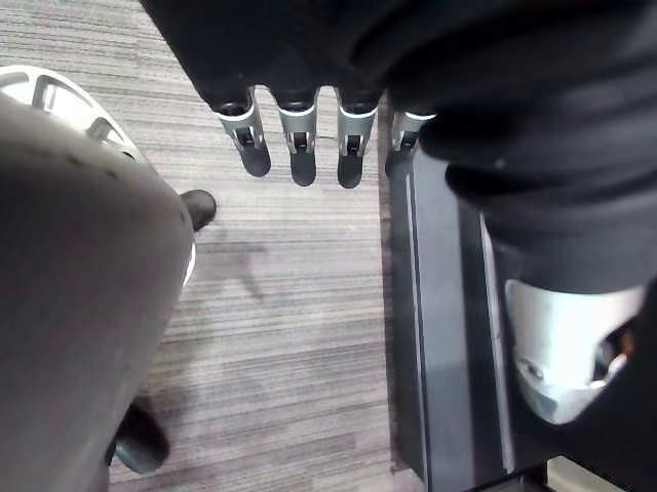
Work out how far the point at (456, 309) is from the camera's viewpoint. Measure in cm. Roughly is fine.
57cm
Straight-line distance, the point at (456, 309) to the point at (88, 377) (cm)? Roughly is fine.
55cm
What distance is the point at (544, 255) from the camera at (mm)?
75mm
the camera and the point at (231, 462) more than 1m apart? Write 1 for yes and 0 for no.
0
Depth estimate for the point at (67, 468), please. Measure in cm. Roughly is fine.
11cm
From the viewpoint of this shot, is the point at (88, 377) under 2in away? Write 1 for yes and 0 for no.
0
